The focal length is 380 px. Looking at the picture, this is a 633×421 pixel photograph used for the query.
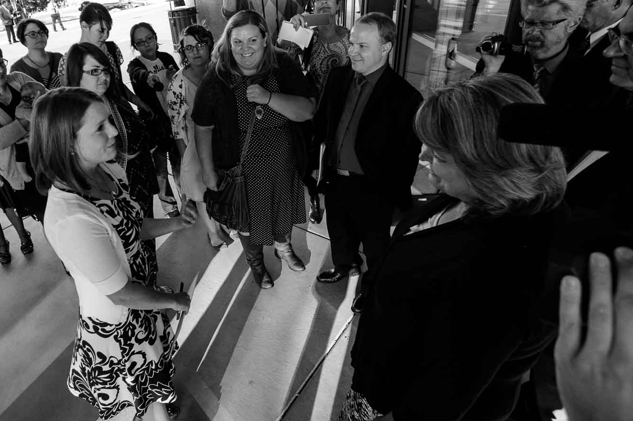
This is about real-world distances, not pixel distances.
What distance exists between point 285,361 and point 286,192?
41.7 inches

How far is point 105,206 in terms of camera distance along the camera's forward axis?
1.37 metres

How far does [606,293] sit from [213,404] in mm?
2137

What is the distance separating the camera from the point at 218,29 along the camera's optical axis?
961cm

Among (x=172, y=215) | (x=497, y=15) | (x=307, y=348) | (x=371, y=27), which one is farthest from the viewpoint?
(x=497, y=15)

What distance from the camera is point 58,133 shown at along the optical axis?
125 centimetres

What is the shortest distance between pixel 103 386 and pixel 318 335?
137cm

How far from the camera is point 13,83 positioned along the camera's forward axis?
2347mm

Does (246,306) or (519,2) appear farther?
(519,2)

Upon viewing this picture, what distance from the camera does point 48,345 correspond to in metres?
2.38

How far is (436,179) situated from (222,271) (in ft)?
7.32

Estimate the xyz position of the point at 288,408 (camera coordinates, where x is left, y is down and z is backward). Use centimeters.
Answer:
(17, 107, -214)

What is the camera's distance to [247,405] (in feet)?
7.02

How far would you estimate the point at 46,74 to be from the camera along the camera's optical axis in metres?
2.77

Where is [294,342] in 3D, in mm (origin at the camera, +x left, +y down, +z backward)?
(158, 842, -2506)

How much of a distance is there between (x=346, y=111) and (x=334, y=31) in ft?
3.80

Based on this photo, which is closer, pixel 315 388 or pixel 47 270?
pixel 315 388

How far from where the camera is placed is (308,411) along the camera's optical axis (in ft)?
7.00

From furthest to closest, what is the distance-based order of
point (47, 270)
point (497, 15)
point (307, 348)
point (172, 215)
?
point (497, 15), point (172, 215), point (47, 270), point (307, 348)

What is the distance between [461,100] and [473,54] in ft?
20.6

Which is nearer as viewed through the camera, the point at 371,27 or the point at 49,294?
the point at 371,27

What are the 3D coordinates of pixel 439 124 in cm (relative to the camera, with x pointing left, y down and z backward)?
(-31, -23, -103)

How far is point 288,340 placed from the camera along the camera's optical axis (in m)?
2.51
